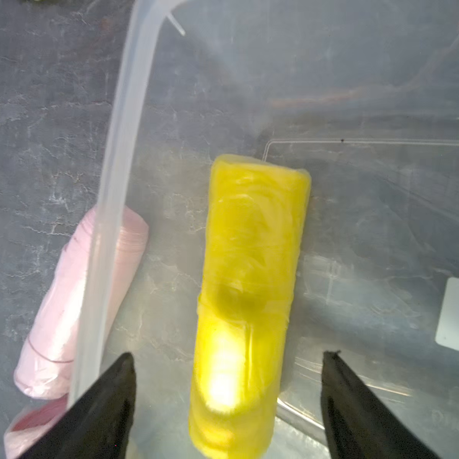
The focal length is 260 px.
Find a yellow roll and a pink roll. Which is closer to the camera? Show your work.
Yellow roll: pixel (258, 193), depth ≈ 11.1 cm
Pink roll: pixel (49, 348), depth ≈ 17.4 cm
Comparison: 11.1 < 17.4
Closer to the camera: yellow roll
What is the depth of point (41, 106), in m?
0.272
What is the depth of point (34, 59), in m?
0.283
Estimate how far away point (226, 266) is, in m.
0.114
